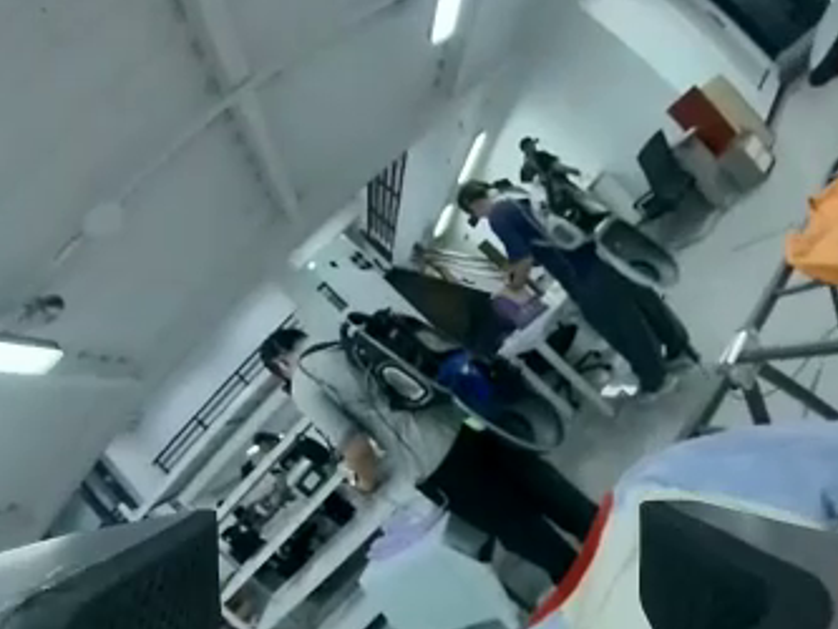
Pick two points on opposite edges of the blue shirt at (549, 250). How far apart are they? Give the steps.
Real size ≈ 62.2 cm
Edges: (489, 216), (590, 274)
Size in pixels = √((590 − 489)² + (274 − 216)²) = 116 px
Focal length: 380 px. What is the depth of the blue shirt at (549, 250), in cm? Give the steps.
Depth = focal length × real size ÷ size in pixels = 380 × 62.2 ÷ 116 = 203.8 cm
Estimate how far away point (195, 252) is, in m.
2.469
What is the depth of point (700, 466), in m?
0.361
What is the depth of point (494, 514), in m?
1.302
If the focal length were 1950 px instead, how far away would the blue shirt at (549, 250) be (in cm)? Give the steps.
Depth = focal length × real size ÷ size in pixels = 1950 × 62.2 ÷ 116 = 1045.6 cm
